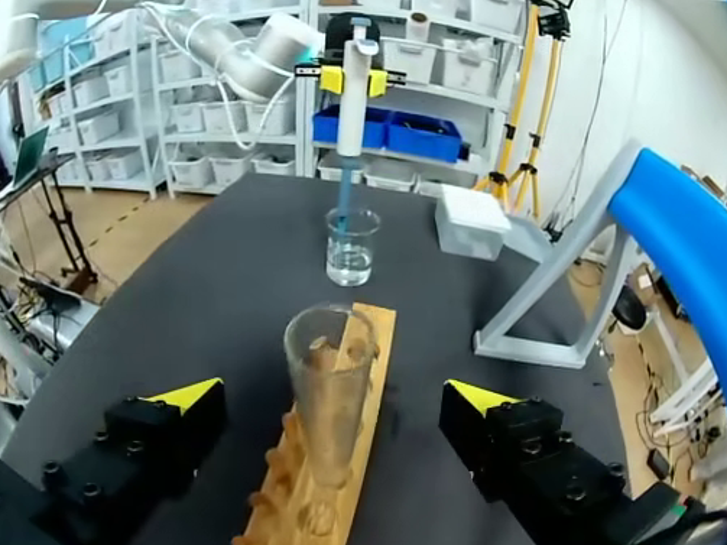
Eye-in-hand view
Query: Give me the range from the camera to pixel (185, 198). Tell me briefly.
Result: 2.11 meters.
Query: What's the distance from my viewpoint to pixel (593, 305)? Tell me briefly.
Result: It's 1.66 meters away.
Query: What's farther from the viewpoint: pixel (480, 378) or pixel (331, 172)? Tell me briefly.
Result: Pixel (331, 172) lies farther out.
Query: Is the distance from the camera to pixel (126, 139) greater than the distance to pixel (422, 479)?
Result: yes
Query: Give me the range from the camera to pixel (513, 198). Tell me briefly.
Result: Roughly 2.05 meters from the viewpoint.
